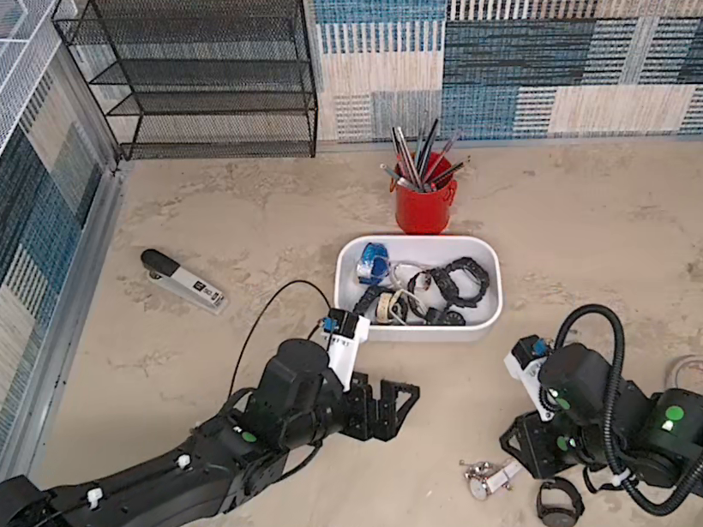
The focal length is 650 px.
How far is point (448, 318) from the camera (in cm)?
95.8
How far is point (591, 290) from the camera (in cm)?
103.3
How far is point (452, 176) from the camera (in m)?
1.036
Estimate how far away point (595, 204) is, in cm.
114.9
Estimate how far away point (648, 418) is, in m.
0.615
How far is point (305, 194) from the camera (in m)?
1.166
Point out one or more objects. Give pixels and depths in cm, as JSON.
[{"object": "red metal pen bucket", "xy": [424, 182], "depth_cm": 106.8}]
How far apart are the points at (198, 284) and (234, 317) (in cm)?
7.5
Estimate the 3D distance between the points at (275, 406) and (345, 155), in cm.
63.9
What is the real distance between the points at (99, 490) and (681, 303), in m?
0.854
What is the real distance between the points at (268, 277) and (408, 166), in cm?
28.8
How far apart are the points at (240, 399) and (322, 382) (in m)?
0.091
